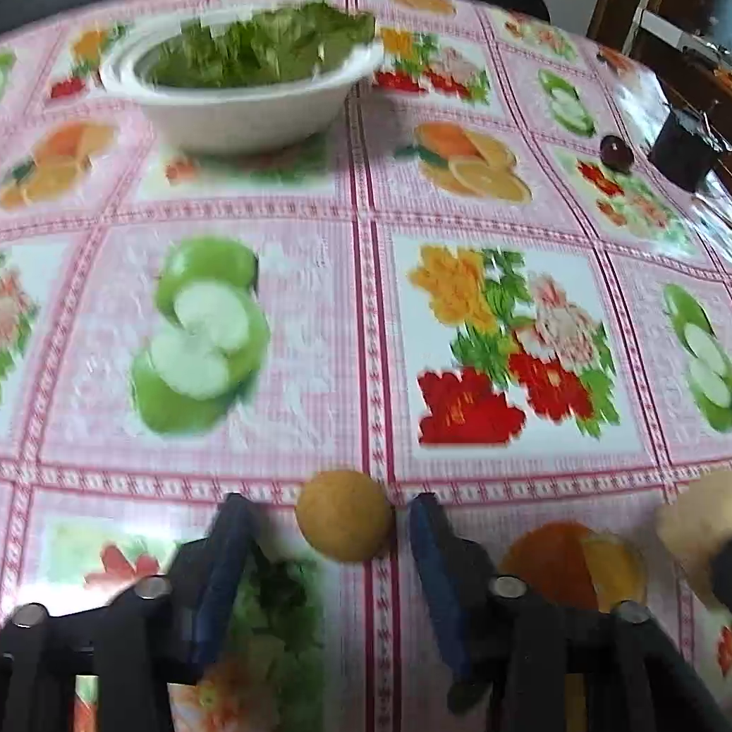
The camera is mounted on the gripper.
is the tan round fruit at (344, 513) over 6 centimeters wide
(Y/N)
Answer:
N.
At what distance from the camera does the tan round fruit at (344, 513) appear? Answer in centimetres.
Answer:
Approximately 10.9 centimeters.
